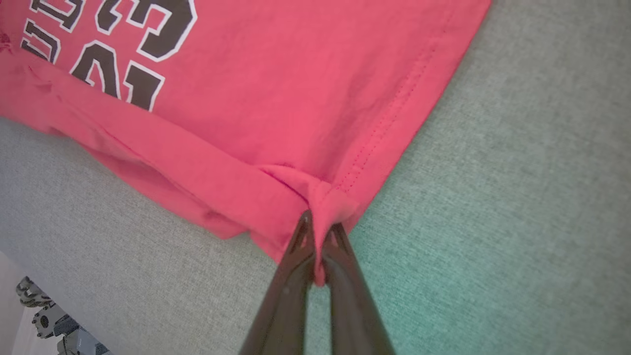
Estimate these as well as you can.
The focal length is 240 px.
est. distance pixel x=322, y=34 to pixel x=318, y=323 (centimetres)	14
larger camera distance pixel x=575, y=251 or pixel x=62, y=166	pixel x=62, y=166
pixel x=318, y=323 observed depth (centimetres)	12
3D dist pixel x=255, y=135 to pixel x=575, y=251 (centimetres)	16
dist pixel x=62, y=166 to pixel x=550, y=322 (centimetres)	30
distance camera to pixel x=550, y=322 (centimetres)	10
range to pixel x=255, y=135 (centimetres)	13
